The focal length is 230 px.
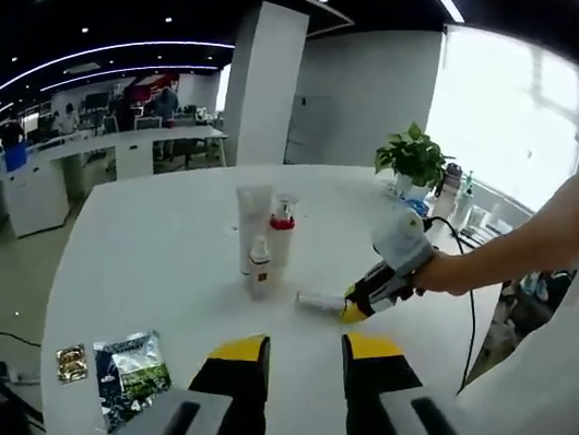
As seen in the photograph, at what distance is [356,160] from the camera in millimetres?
2865

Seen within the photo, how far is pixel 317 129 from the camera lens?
3.32 m

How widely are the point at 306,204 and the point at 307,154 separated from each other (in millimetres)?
2954

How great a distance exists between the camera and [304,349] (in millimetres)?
299

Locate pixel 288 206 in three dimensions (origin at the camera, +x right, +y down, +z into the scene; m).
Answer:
(-0.001, -0.019, 0.377)

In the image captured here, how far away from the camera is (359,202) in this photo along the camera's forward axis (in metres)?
0.90

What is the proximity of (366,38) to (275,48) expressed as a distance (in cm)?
125.1

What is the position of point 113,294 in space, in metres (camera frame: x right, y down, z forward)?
(-0.324, 0.132, 0.312)

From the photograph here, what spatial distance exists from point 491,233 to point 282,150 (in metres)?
2.61

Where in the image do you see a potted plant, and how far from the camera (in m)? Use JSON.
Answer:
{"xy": [412, 159], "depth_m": 0.912}

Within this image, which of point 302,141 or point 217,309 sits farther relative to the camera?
point 302,141

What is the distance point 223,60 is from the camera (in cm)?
497.9

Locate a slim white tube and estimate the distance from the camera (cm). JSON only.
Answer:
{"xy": [319, 302], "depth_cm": 36.7}

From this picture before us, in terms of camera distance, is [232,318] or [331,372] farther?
[232,318]

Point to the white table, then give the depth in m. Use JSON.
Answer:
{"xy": [161, 260], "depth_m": 0.425}

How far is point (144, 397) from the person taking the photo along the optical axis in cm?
17.7

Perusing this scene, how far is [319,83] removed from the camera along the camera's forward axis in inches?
122.73

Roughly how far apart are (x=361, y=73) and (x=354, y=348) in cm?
326.4

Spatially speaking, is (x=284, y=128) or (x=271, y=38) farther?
(x=284, y=128)

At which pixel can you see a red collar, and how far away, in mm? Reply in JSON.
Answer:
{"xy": [282, 223], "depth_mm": 376}

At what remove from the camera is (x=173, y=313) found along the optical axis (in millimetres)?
317

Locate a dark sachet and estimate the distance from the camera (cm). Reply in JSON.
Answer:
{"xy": [130, 367], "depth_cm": 20.7}

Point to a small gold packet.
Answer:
[71, 362]
